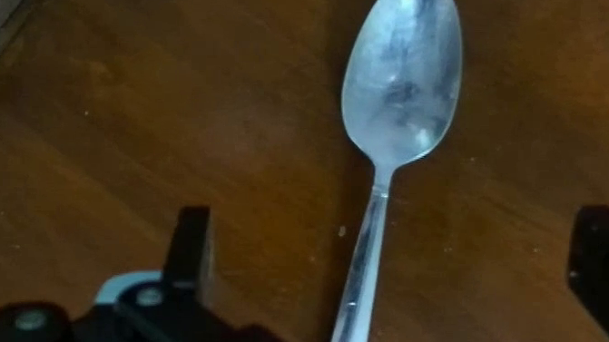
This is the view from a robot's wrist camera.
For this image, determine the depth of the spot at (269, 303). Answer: 201 mm
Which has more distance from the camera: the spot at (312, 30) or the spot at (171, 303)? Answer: The spot at (312, 30)
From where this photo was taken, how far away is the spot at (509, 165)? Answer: 205 mm
